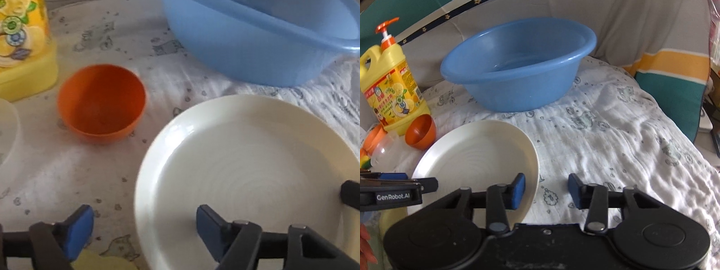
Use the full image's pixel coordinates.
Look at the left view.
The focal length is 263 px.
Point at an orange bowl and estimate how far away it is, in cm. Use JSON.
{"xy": [101, 113], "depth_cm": 21.5}
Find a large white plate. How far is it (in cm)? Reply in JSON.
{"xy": [247, 175], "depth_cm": 18.9}
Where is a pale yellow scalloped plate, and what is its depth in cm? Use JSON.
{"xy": [106, 268], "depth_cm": 14.9}
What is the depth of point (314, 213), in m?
0.165
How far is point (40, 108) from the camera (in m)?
0.231
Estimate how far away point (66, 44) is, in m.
0.273
